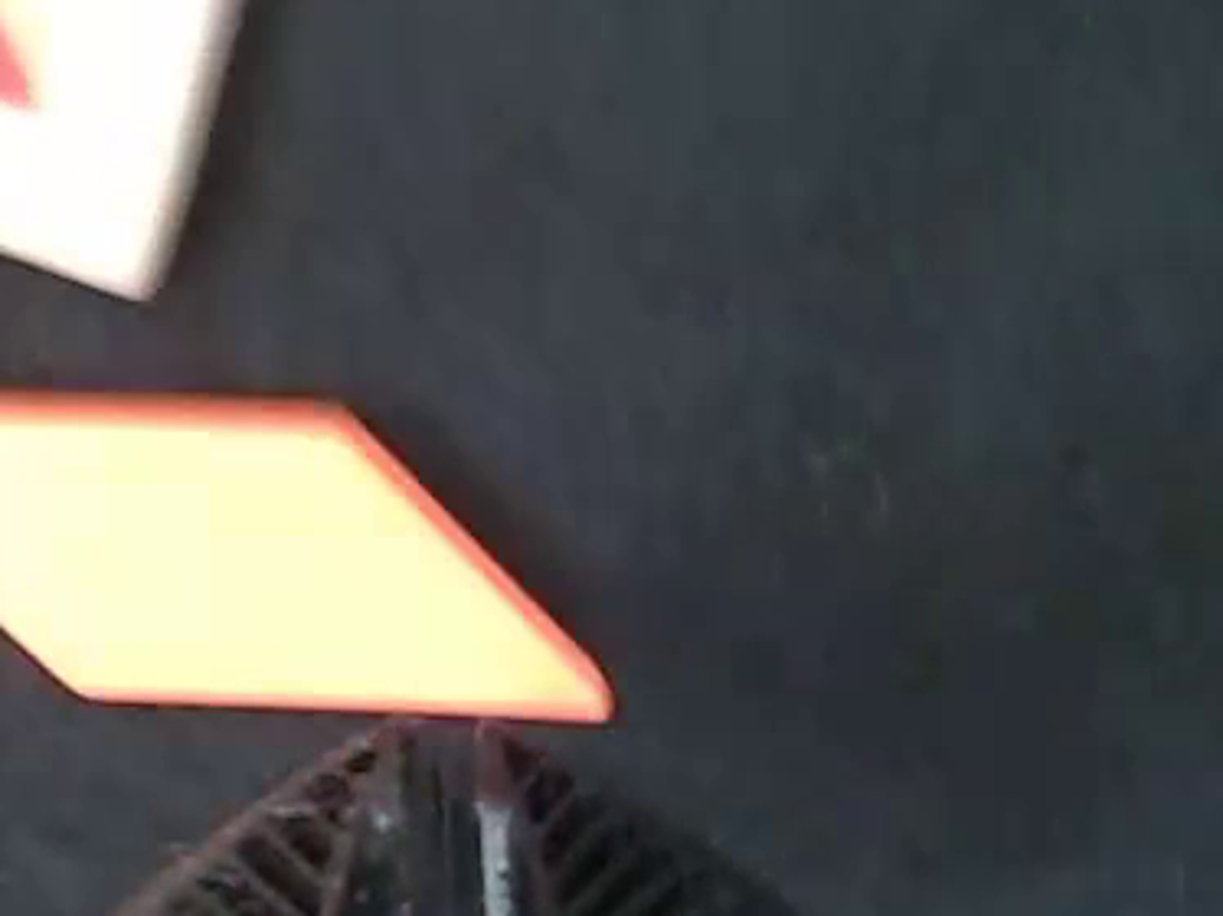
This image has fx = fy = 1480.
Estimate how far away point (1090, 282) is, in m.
0.13
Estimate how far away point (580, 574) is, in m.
0.14
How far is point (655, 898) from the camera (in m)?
0.11
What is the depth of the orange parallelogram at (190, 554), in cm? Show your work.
Actual size ≈ 2.9 cm
Edge pixels: (184, 706), (198, 399)
Apparent size = √((198 - 184)² + (706 - 399)²) = 307 px
Distance from the camera = focal length × actual size / apparent size = 1480 × 2.9 / 307 = 14.0 cm
